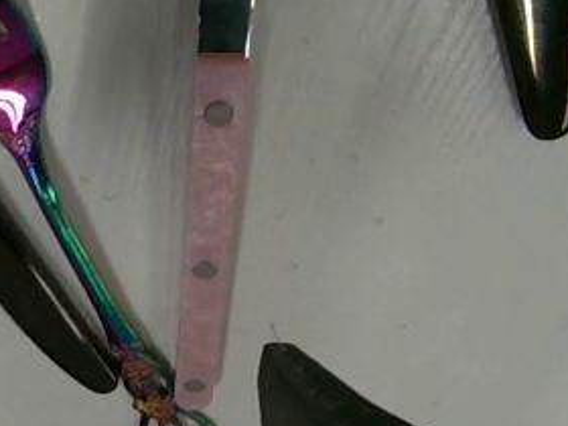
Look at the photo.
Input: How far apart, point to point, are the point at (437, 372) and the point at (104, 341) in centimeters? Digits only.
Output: 9.9
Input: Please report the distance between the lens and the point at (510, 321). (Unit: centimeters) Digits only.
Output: 23.5
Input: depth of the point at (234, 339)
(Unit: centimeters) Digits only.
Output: 23.0
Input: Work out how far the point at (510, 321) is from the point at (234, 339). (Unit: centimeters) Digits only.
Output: 7.7
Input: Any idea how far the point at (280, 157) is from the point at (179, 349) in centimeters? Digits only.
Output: 6.4
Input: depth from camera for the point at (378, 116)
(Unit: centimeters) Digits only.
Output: 19.0
